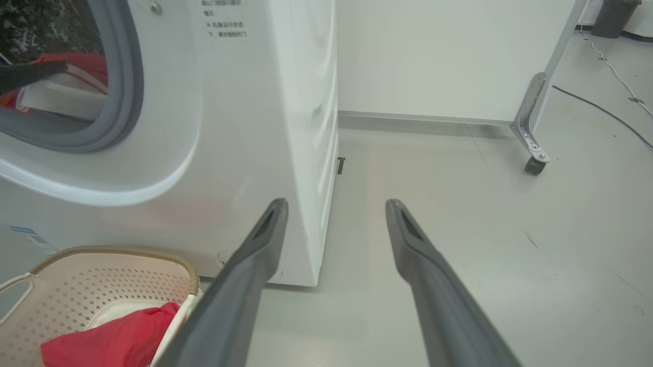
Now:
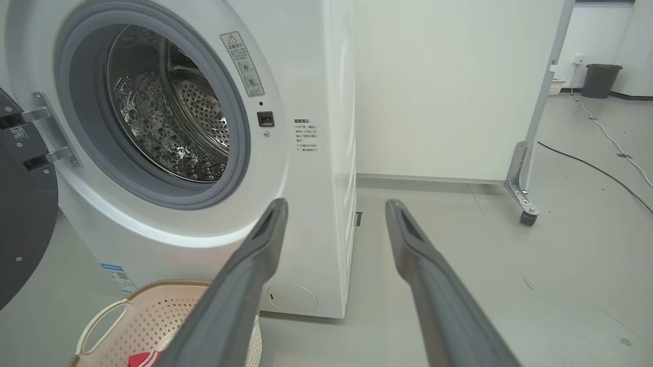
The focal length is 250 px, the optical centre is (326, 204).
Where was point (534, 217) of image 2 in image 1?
[543, 164]
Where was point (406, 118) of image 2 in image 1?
[402, 36]
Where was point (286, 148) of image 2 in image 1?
[194, 34]
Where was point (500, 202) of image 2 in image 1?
[503, 147]
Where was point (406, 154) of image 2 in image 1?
[399, 86]
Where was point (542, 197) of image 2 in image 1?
[550, 142]
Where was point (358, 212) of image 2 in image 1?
[340, 157]
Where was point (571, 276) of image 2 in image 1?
[580, 233]
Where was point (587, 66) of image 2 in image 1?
[604, 0]
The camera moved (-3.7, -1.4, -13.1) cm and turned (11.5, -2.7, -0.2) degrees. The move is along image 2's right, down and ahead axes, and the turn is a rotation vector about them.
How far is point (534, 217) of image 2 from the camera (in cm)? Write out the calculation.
Same point in image 1: (543, 164)
Lens distortion: small
With the camera's turn undone = (543, 164) rotated by (-11.5, 2.7, 0.2) degrees = (562, 215)
Disparity in x = 562 - 534 = 28 px
Pixels from centre = 562 - 326 = 236 px
Depth = (focal length * move right - pixels from centre * move ahead) / disparity = (250 * (-3.7) - 236 * (-13.1)) / 28 = (-925 - (-3091.6)) / 28 = 2166.6 / 28 = 77.4 cm
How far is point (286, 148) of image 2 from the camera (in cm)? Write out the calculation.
Same point in image 1: (194, 34)
Lens distortion: small
With the camera's turn undone = (194, 34) rotated by (-11.5, 2.7, 0.2) degrees = (222, 102)
Disparity in x = 222 - 286 = -64 px
Pixels from centre = 222 - 326 = -104 px
Depth = (focal length * move right - pixels from centre * move ahead) / disparity = (250 * (-3.7) - (-104) * (-13.1)) / (-64) = (-925 - 1362.4) / (-64) = -2287.4 / (-64) = 35.7 cm
